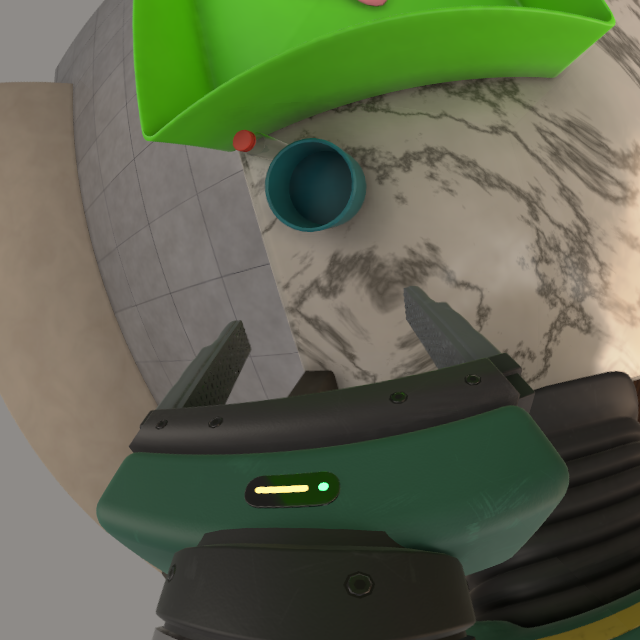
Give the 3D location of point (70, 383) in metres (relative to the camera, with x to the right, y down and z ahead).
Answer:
(-2.003, 0.510, 1.552)

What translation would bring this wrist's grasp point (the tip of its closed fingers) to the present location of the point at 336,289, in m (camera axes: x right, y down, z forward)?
(0.018, -0.038, 0.155)

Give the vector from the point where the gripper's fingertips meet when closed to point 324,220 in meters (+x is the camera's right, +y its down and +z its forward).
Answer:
(0.003, -0.115, 0.122)

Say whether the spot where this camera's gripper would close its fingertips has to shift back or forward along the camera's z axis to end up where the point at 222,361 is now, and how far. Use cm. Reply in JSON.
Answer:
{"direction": "back", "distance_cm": 3.9}

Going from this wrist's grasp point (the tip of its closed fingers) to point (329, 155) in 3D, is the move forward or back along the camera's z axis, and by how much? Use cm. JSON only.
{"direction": "forward", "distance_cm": 8.9}

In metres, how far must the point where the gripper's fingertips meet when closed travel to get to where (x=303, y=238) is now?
0.175

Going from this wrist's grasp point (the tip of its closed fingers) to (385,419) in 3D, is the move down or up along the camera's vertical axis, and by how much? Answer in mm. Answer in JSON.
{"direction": "down", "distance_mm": 23}

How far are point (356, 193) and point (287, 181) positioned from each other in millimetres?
100

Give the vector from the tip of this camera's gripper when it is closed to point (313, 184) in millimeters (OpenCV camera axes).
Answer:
(-10, -156, 108)

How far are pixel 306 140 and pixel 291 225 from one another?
88 millimetres

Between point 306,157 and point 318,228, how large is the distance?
102 mm

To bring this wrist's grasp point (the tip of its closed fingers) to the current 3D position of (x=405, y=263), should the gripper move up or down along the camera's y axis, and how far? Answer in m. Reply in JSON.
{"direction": "up", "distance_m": 0.064}

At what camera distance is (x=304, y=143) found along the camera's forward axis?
0.235 m

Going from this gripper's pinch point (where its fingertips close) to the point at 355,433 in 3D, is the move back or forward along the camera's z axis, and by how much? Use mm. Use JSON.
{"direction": "back", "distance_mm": 127}

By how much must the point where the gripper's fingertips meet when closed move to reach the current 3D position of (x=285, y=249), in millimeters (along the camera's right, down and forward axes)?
(-46, -89, 156)

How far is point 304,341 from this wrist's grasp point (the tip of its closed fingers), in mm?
204

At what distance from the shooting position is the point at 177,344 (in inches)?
72.63

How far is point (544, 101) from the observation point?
165 millimetres

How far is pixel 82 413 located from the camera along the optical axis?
5.244ft

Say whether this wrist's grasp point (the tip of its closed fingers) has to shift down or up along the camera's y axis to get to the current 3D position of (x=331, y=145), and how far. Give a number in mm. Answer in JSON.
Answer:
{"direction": "up", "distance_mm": 163}
